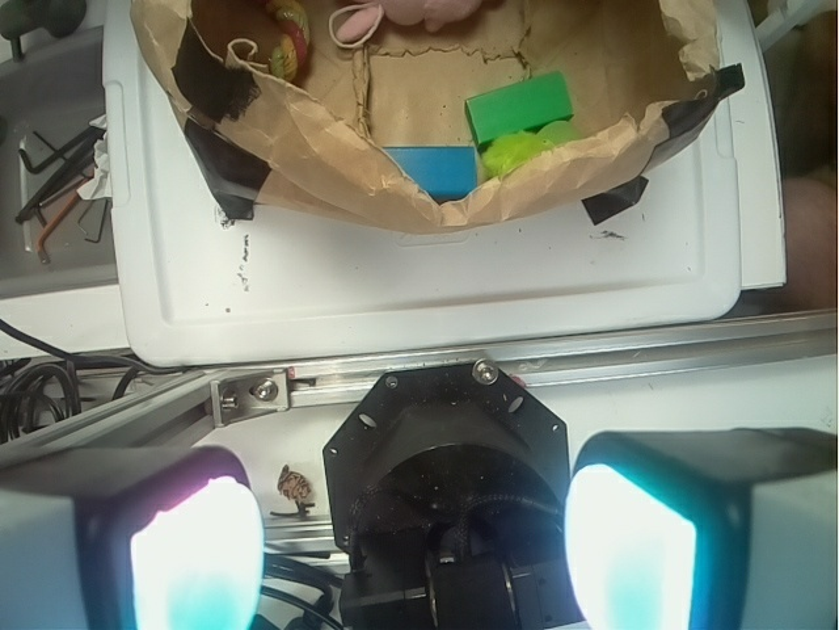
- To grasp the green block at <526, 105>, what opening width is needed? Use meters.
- roughly 0.029 meters
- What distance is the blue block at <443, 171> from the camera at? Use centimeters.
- 26.9 centimeters from the camera.
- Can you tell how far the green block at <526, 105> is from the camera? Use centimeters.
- The depth is 26.4 centimeters.
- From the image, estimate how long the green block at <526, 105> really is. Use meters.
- I'd put the green block at <526, 105> at 0.064 meters.
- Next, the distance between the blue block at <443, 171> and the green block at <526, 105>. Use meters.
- It comes to 0.066 meters.
